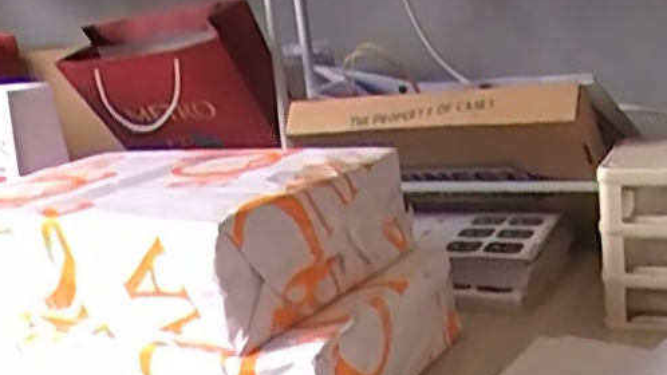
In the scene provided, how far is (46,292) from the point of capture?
83.9 centimetres

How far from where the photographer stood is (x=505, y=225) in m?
1.124

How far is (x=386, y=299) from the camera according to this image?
803mm

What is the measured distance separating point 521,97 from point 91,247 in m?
0.515

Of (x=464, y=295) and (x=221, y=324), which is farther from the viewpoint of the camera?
(x=464, y=295)

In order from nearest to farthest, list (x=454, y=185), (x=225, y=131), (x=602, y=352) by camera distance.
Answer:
(x=602, y=352) < (x=454, y=185) < (x=225, y=131)

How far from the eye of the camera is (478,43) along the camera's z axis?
130.1 centimetres

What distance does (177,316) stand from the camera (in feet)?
2.460

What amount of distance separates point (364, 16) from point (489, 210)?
0.386 m

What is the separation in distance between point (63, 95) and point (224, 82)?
41.2 cm

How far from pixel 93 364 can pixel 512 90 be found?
563mm

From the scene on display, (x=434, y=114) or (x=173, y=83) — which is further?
(x=173, y=83)

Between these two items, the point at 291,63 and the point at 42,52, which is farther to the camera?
the point at 42,52

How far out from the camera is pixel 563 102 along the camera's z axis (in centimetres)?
94.0

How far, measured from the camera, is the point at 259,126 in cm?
128.6

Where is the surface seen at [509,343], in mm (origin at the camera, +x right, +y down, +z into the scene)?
(197, 175, 925)

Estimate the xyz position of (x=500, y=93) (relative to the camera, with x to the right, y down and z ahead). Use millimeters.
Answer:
(201, -114, 1004)

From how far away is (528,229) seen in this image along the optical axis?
3.575ft

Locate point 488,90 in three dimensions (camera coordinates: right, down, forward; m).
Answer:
(0.190, -0.119, 1.024)

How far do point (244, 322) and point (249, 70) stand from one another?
2.112 feet

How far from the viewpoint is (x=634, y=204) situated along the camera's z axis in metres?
0.906

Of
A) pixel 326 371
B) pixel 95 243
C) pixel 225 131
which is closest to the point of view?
pixel 326 371

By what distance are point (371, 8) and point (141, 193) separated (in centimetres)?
61.5
